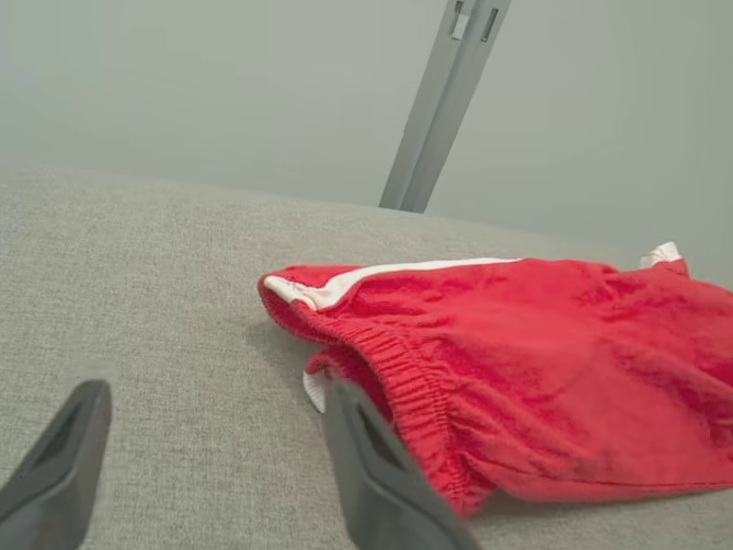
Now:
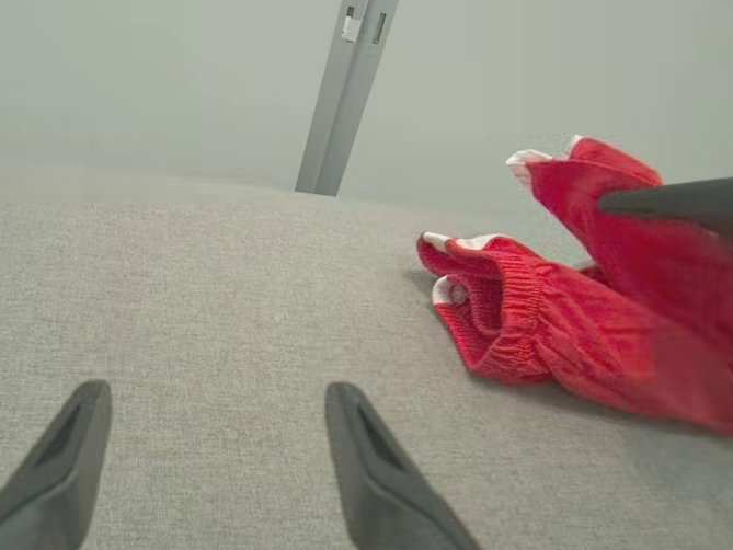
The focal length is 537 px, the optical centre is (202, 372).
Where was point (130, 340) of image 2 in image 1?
[224, 403]
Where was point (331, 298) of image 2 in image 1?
hidden
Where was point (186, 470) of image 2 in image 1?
out of view
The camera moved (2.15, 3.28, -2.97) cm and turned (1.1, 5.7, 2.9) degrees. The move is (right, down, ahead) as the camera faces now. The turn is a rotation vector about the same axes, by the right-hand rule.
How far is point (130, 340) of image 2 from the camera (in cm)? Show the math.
Same point in image 1: (224, 403)
Lens distortion: small
Without the rotation = (224, 403) rotated by (-1.1, -5.7, -2.9) degrees = (172, 414)
Parallax in y = 414 - 340 = 74 px
Pixels from centre = 414 - 372 = 42 px
Depth = (focal length * move down - pixels from centre * move ahead) / parallax = (537 * 3.28 - 42 * (-2.97)) / 74 = (1761.36 - (-124.74)) / 74 = 1886.1 / 74 = 25.5 cm
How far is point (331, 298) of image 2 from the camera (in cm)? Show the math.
Same point in image 1: hidden, so can't triangulate
Depth ≈ 31.1 cm
